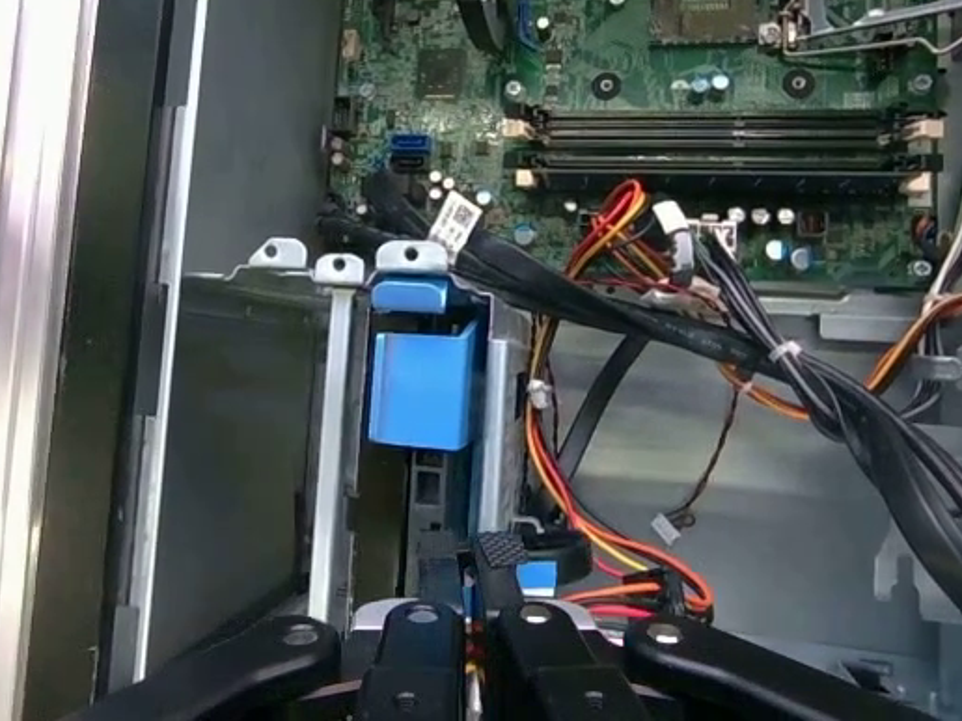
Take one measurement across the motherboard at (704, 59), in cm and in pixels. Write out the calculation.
Actual size ≈ 24.3 cm
Edges: (340, 59), (942, 59)
Size in the image = 942 − 340 = 602 px
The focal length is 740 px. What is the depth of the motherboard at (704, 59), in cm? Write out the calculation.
Depth = focal length × actual size ÷ size in the image = 740 × 24.3 ÷ 602 = 29.9 cm
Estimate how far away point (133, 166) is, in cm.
17.7
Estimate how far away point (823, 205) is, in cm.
28.4
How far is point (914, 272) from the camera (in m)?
0.275
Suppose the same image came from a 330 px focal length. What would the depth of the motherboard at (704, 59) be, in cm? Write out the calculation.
Depth = focal length × actual size ÷ size in the image = 330 × 24.3 ÷ 602 = 13.3 cm
